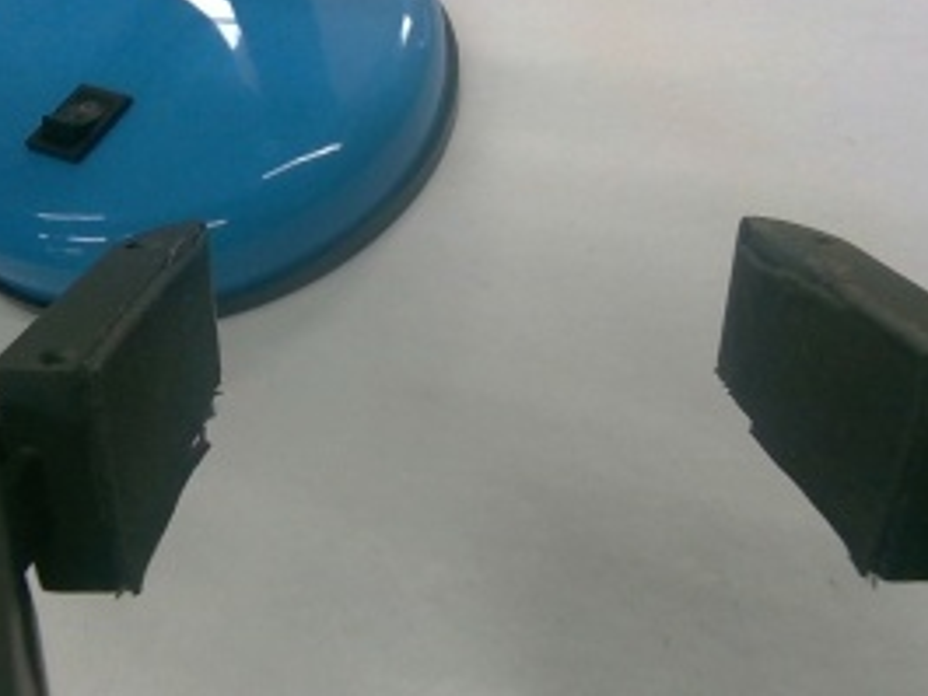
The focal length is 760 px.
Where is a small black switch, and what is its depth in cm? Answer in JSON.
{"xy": [82, 124], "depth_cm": 17.1}
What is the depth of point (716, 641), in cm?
12.3
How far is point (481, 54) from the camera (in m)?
0.210
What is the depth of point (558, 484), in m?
0.141
